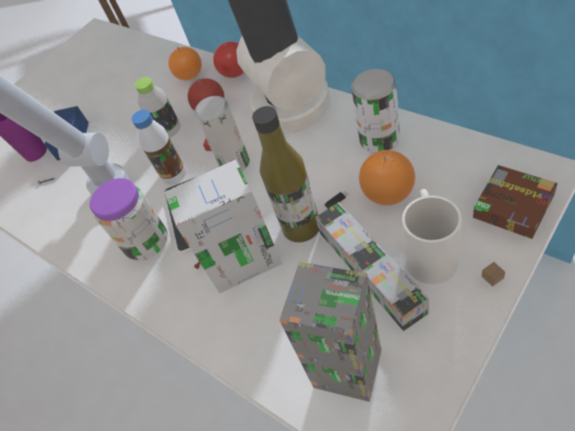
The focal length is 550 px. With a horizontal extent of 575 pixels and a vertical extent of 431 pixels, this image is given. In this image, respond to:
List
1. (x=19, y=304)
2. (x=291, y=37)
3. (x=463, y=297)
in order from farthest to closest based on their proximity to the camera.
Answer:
1. (x=19, y=304)
2. (x=291, y=37)
3. (x=463, y=297)

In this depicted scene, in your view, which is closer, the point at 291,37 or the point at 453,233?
the point at 453,233

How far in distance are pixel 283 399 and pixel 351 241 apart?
0.734ft

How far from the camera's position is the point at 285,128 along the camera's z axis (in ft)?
3.09

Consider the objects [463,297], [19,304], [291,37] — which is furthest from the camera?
[19,304]

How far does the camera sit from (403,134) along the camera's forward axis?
2.939ft

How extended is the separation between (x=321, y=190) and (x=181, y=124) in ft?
1.09

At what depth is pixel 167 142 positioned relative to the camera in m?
0.88

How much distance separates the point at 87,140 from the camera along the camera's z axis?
85.4 cm

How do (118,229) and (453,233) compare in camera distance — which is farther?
(118,229)

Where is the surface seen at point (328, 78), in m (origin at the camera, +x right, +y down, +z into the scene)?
(0.104, -0.344, 1.372)

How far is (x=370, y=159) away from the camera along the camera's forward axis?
2.577 feet

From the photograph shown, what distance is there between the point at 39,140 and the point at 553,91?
38.32 inches

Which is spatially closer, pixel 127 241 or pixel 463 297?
pixel 463 297

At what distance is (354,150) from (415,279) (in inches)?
10.19

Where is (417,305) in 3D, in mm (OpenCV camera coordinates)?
(159, 110, 667)

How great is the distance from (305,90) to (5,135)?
21.71 inches

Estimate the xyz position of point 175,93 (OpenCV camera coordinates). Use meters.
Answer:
(-0.223, -0.243, 1.089)

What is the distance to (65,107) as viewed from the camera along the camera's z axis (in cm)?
114.1

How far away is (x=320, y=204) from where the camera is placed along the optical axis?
2.776ft

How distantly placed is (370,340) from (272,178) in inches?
9.36

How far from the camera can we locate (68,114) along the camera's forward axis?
3.430 ft

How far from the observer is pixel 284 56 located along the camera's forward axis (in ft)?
2.77
